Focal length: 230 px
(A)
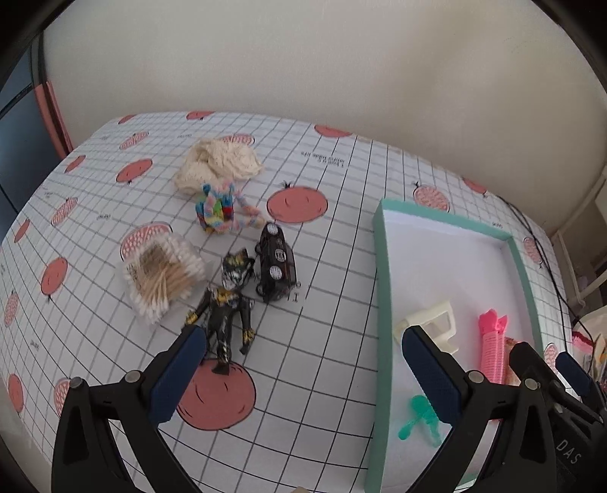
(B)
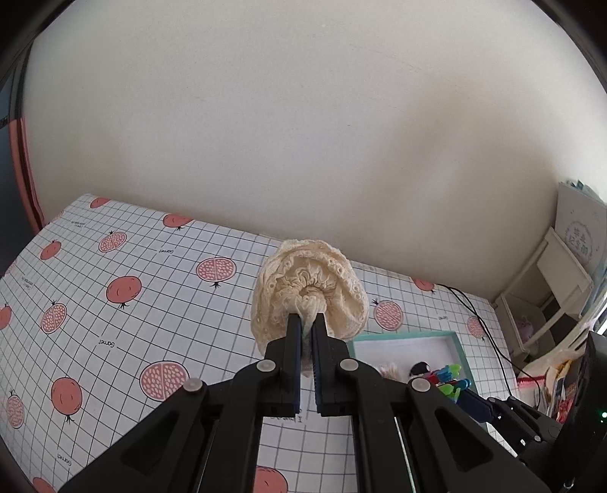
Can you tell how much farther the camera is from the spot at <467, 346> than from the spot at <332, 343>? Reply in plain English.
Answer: Taking the spot at <332, 343> as the reference, the spot at <467, 346> is farther away by 11.0 inches.
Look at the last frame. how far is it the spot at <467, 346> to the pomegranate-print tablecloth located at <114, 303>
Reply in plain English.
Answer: A straight line from the spot at <467, 346> to the pomegranate-print tablecloth located at <114, 303> would be 26.4 inches long.
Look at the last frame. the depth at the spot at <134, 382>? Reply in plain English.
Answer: Along the camera's viewing axis, the spot at <134, 382> is 8.5 inches out.
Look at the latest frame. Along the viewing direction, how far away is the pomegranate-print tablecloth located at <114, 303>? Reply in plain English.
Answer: Along the camera's viewing axis, the pomegranate-print tablecloth located at <114, 303> is 11.2 inches out.
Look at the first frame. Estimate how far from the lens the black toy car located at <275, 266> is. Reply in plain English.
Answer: The camera is separated from the black toy car located at <275, 266> by 7.2 inches.
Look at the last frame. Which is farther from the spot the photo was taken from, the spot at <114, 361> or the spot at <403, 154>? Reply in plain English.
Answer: Of the pair the spot at <114, 361> and the spot at <403, 154>, the one farther out is the spot at <403, 154>.
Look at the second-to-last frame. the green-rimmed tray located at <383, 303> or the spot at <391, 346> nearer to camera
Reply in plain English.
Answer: Weighing the green-rimmed tray located at <383, 303> against the spot at <391, 346> for camera distance, the nearer is the spot at <391, 346>.
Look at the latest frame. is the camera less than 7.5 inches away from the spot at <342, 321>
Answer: Yes.
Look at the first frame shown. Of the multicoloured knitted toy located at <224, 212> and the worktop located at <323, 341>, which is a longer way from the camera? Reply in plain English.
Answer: Between the multicoloured knitted toy located at <224, 212> and the worktop located at <323, 341>, the one lying at greater depth is the multicoloured knitted toy.
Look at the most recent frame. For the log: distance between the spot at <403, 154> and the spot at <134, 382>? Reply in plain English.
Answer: The distance separating the spot at <403, 154> and the spot at <134, 382> is roughly 22.7 inches.
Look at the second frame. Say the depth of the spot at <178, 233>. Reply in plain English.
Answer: From where the picture was taken, the spot at <178, 233> is about 17.1 inches away.
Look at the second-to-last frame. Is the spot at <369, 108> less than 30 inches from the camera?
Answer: Yes.
